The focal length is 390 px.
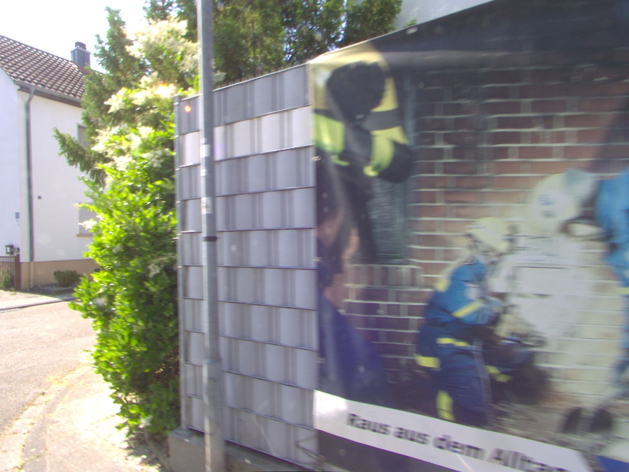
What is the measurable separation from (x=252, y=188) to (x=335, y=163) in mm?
571

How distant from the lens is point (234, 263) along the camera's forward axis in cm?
220

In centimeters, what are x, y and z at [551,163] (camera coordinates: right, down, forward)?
(85, -25, 144)

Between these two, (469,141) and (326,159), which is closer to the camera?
(469,141)

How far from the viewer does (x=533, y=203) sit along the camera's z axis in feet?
4.83

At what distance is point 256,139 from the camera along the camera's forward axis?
2143 millimetres

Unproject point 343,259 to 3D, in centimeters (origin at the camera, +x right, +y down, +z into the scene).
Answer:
(13, 11, 186)

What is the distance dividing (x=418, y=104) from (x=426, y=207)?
45cm

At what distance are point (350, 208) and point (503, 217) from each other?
0.62 meters

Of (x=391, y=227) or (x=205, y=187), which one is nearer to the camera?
(x=391, y=227)

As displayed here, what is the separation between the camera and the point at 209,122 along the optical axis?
2.17 meters

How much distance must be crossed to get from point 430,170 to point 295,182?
2.21 feet

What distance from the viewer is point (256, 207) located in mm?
2150

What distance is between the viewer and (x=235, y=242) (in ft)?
7.30

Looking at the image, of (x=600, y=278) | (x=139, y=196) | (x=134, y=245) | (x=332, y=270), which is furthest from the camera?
(x=139, y=196)

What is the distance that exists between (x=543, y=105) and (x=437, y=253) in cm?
63

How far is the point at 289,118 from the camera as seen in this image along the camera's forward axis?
2.06 m

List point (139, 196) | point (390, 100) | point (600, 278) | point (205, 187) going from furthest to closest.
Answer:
point (139, 196) → point (205, 187) → point (390, 100) → point (600, 278)

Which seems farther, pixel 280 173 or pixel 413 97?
pixel 280 173

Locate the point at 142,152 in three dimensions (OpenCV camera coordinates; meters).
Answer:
(-1.38, -0.64, 3.05)

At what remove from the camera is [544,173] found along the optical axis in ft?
4.73

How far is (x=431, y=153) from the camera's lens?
5.22 ft

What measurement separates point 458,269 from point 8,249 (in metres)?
15.7
